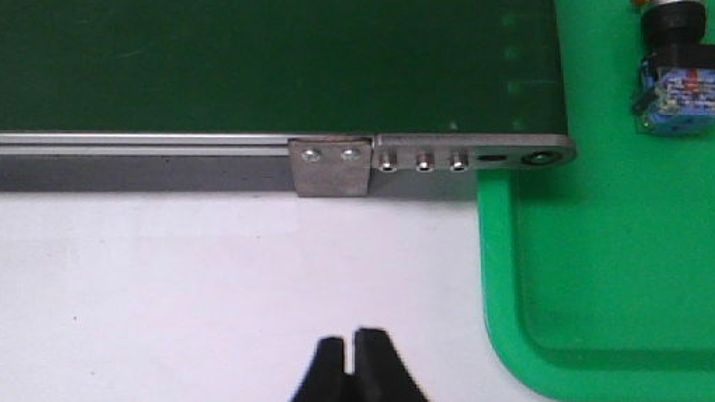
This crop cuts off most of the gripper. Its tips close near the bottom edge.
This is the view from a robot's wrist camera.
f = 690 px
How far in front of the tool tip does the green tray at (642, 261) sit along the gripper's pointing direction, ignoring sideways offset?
about 19.5 centimeters
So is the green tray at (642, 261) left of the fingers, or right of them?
right
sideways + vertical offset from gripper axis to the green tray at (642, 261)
13.3 centimeters to the right, 6.9 centimeters down
